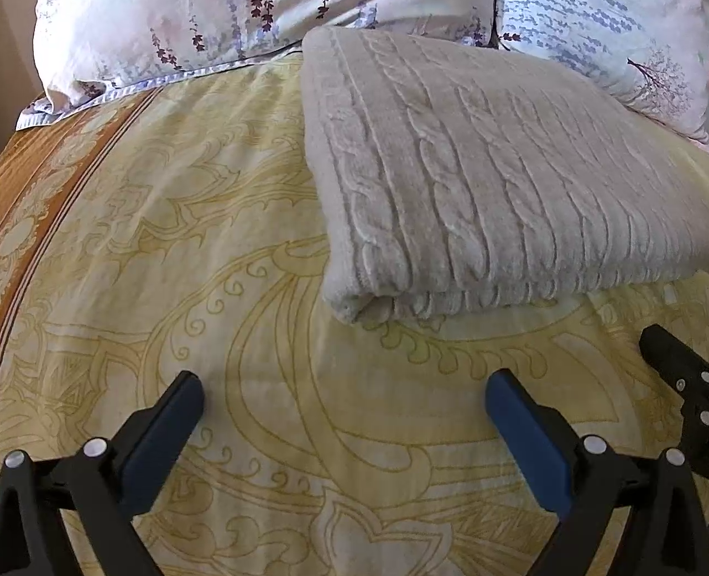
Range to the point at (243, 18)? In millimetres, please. Approx. 219 millimetres
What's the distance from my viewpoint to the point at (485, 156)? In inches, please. Approx. 4.5 inches
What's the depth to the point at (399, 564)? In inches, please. Approx. 3.1 inches
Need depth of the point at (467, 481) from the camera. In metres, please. Approx. 0.096 metres
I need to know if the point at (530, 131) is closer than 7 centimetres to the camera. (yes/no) No
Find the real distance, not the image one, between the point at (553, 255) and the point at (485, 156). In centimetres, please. Approx. 4.4 centimetres
